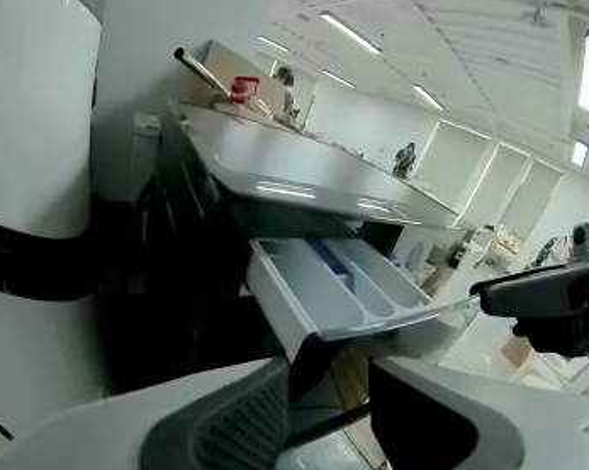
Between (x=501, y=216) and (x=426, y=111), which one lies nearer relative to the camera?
(x=501, y=216)

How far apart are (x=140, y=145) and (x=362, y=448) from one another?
4.897 ft

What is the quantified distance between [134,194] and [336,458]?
4.398ft

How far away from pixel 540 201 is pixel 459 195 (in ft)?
6.551

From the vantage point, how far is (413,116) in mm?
5985

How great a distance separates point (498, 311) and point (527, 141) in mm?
6823

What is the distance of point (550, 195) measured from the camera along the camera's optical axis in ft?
13.339

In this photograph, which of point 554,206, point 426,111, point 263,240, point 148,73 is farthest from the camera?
point 426,111

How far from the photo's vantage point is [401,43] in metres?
3.414

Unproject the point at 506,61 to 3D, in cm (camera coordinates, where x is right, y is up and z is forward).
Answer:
(264.3, 226.2, 222.8)

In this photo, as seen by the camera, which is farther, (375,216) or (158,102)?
(158,102)

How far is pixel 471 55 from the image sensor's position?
2623mm

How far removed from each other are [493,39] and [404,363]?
3.709 meters

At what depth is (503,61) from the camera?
2275 mm

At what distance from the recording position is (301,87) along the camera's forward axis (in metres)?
6.982

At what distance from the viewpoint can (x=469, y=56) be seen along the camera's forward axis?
2697 mm

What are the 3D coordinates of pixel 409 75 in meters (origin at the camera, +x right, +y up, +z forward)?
(2.458, 3.557, 4.733)

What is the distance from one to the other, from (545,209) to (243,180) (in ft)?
22.562

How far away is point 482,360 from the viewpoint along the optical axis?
187.2 cm

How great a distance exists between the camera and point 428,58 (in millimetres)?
3457

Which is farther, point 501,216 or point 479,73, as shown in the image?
point 501,216

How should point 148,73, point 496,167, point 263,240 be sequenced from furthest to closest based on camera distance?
point 496,167 > point 148,73 > point 263,240

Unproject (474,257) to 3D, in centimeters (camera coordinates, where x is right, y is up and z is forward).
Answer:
(297.0, -37.7, 362.2)
